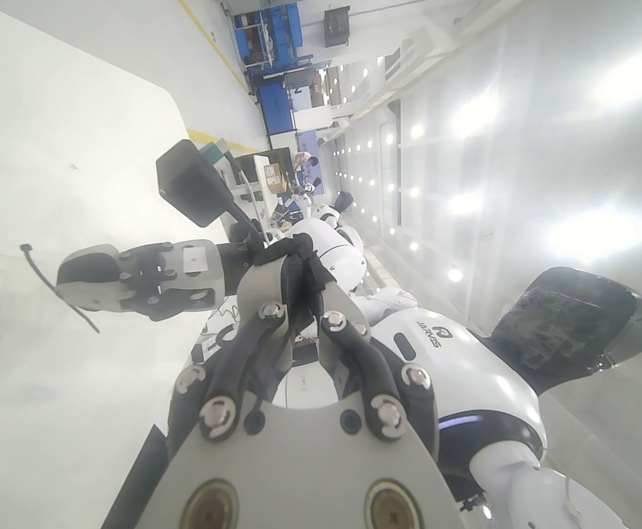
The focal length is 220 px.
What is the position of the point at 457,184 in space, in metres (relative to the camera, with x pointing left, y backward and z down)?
(-2.987, -4.488, -1.573)

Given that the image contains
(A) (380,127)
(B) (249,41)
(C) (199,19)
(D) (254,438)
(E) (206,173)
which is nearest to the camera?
(D) (254,438)

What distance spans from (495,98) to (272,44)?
4308mm

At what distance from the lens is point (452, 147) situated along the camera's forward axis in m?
4.442

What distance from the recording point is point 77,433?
0.279 m

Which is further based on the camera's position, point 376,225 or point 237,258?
point 376,225

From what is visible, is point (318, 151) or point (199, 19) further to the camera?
point (318, 151)

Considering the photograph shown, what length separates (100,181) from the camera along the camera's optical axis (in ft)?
1.262

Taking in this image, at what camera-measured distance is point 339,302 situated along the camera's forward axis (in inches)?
4.03

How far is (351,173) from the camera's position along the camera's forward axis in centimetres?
687.9

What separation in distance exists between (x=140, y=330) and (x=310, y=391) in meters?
0.344

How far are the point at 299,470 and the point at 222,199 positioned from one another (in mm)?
140

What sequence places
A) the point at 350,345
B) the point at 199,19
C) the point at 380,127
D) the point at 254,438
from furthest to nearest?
the point at 380,127, the point at 199,19, the point at 350,345, the point at 254,438

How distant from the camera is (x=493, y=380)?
0.376m

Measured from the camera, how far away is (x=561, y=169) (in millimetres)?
3052

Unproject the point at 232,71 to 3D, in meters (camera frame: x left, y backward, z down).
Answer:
(1.380, -4.073, -3.490)

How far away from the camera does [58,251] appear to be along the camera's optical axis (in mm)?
301

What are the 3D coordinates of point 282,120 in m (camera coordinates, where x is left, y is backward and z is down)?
(0.682, -5.729, -3.652)

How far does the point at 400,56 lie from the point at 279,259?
22.200ft

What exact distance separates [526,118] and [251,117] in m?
4.919

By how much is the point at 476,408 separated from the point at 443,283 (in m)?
5.806

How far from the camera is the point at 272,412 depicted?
0.063 metres

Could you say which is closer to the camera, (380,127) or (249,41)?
(249,41)
